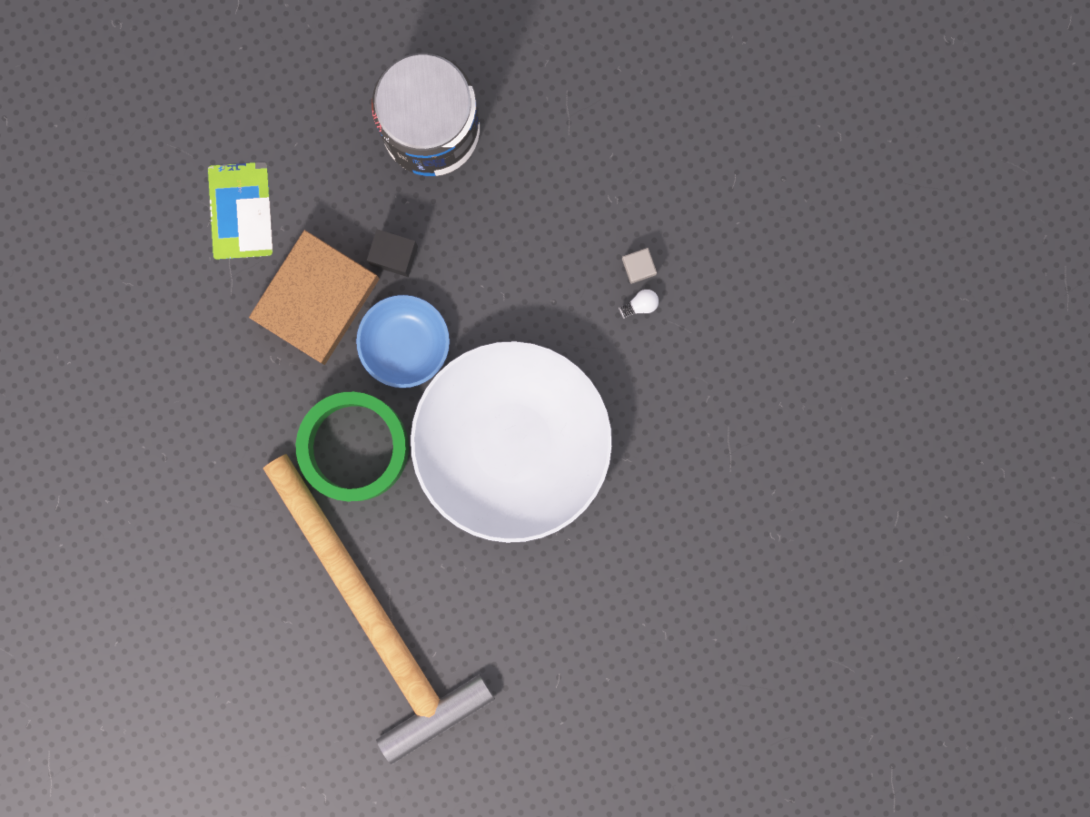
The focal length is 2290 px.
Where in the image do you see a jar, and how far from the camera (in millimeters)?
(426, 113), 1950 millimeters

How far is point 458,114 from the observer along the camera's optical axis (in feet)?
6.398

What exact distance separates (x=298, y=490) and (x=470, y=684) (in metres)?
0.233

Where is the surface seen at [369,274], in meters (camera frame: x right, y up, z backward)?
(-0.158, 0.120, -2.057)

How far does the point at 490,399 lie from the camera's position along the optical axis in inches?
82.12

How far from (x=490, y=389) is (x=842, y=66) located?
0.439 m

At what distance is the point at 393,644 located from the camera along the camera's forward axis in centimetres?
205.8

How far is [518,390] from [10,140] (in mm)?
519

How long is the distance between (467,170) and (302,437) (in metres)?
0.289

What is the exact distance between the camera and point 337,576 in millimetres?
2061

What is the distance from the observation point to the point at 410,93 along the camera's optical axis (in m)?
1.951

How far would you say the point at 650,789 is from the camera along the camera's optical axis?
2.077 metres

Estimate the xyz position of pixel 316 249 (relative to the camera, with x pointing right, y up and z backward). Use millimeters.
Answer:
(-205, 143, -2058)

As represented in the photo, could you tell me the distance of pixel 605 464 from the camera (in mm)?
2041

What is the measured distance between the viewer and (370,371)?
2.069 meters
